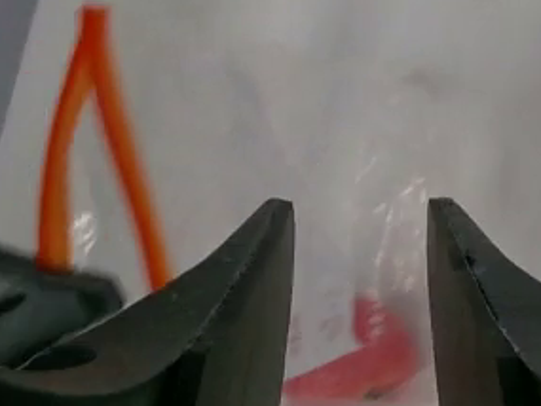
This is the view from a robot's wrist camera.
I'd like the distance from the camera to the spot at pixel (158, 194). [m] Reply in plain English.
From the viewpoint of this photo, the spot at pixel (158, 194) is 0.615 metres away.

How far back from the lens is the spot at pixel (507, 315)? [m] Reply in plain English.
The distance between the camera and the spot at pixel (507, 315) comes out to 0.087 metres.

Report the depth value at the spot at pixel (152, 36). [m] Reply in plain English.
The spot at pixel (152, 36) lies at roughly 0.633 metres from the camera.

Straight-line distance, the spot at pixel (378, 162) to the spot at pixel (158, 194)? [m] Reply in plain English.
Going straight from the spot at pixel (378, 162) to the spot at pixel (158, 194) covers 0.212 metres.

what's the real distance the spot at pixel (152, 36) to the spot at pixel (196, 232)
[m] Reply in plain English.
Measured point to point, the spot at pixel (152, 36) and the spot at pixel (196, 232) are 0.174 metres apart.

I'd like the distance from the camera to the spot at pixel (378, 162). [m] Reply in plain English.
The camera is separated from the spot at pixel (378, 162) by 0.474 metres.

